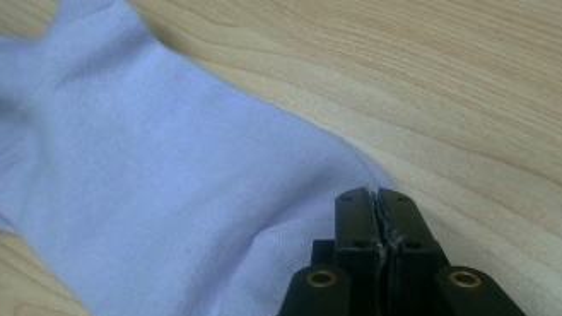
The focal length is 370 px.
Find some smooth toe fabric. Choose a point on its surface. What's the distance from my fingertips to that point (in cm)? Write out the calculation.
Where the fingertips would meet: at (363, 226), depth ≈ 11.2 cm
Smooth toe fabric: at (164, 185), depth ≈ 10.9 cm
Forward = object depth − fingertip depth = 10.9 − 11.2 = -0.3 cm
Right of the fingertips ≈ -5.9 cm
Down from the fingertips ≈ -1.2 cm
Straight-line distance = √(forward² + right² + down²) = √((-0.3)² + (-5.9)² + (-1.2)²) = 6.0 cm
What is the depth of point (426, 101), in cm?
13.0
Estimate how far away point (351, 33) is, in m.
0.145
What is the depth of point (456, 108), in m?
0.128
